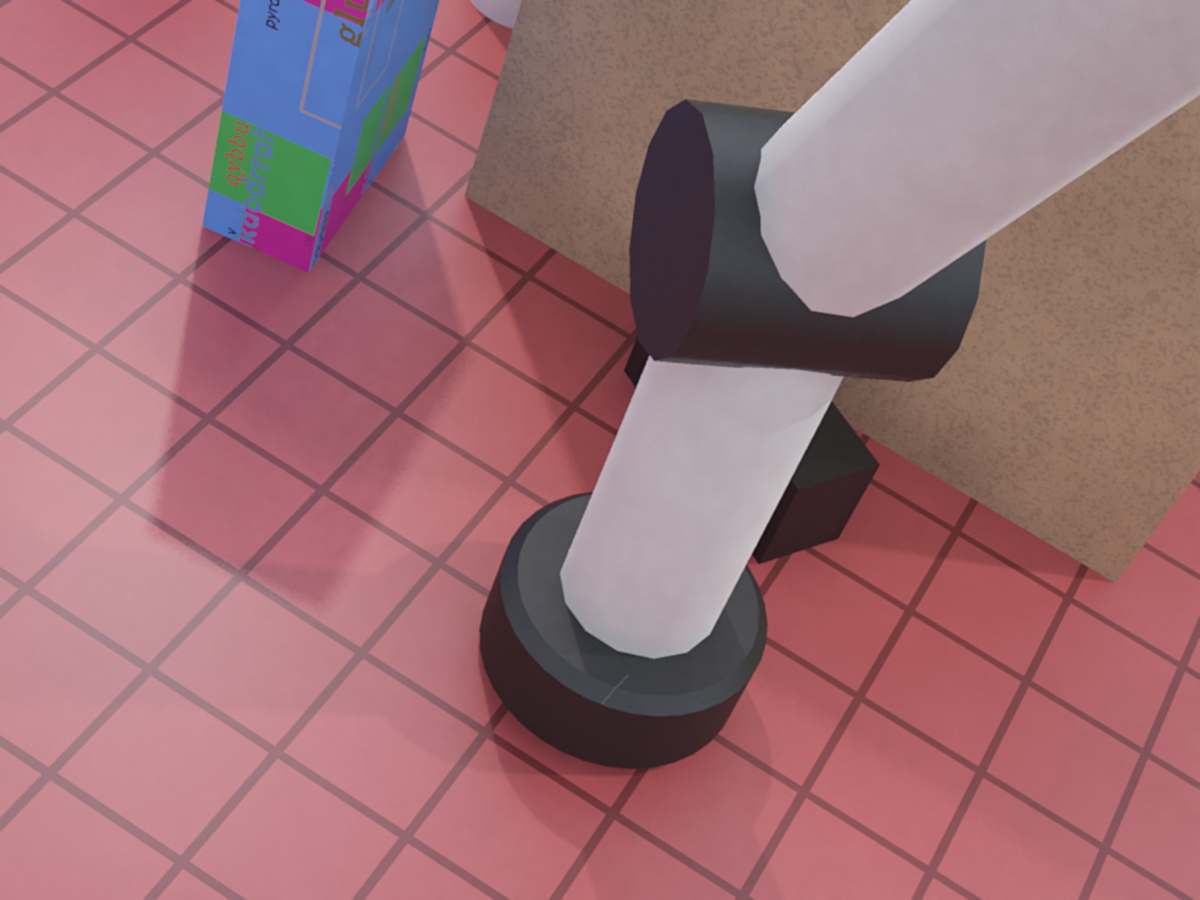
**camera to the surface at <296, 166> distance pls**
642 mm.

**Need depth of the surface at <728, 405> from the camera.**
486 mm.

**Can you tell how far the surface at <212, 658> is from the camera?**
564 mm.

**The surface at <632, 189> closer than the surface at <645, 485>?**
Nope.

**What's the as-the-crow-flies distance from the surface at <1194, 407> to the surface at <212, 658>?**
303 mm.

